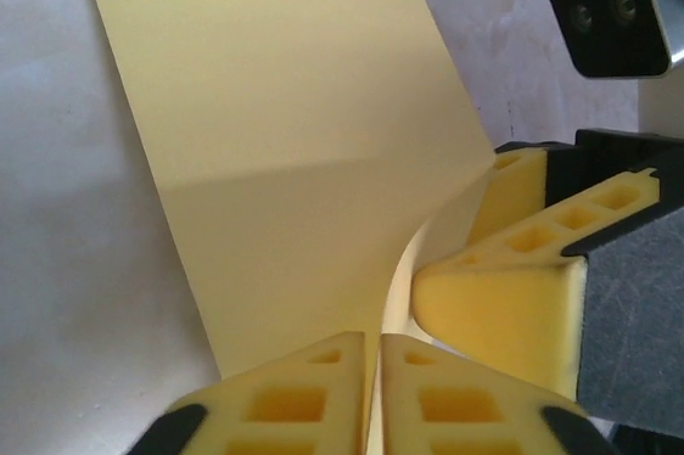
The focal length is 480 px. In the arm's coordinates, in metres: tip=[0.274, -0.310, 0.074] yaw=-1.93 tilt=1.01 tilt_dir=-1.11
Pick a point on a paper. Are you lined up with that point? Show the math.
Paper: at (279, 129)
Spot straight below the gripper: (219, 335)
Offset right in the image ≈ 0.015 m
Offset up in the image ≈ 0.063 m
Image right, in the arm's axes = (cos(yaw), sin(yaw)) = (cos(-1.93), sin(-1.93)) = (-0.352, -0.936)
Image up, in the arm's axes = (-sin(yaw), cos(yaw)) = (0.936, -0.352)
Move = offset right * image right + offset up * image up = 0.015 * (-0.352, -0.936) + 0.063 * (0.936, -0.352) = (0.054, -0.036) m
Goal = tip + move = (0.274, -0.310) + (0.054, -0.036) = (0.328, -0.346) m
Length of the move = sqrt(0.054^2 + (-0.036)^2) = 0.065 m
Lined up (within 0.02 m)? 0.065 >= 0.02, so no
